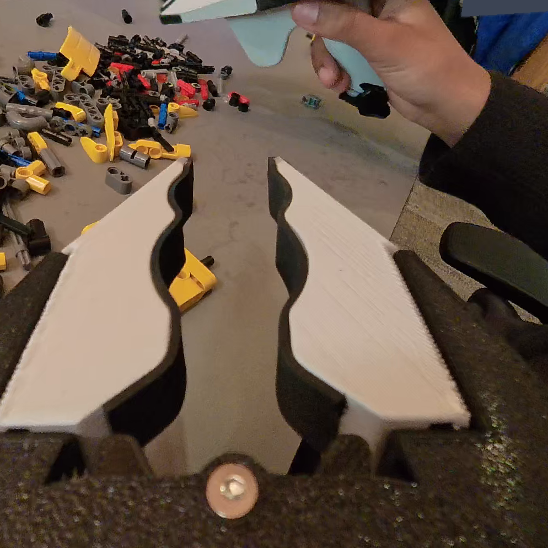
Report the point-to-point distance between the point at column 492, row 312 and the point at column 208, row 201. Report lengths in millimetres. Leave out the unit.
271

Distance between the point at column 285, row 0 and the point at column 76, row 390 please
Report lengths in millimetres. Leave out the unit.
239

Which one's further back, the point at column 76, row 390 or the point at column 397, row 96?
point at column 397, row 96

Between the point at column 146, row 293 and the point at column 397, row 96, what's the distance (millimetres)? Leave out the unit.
266

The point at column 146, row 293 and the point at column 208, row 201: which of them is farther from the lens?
point at column 208, row 201

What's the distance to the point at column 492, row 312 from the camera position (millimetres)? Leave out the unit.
392

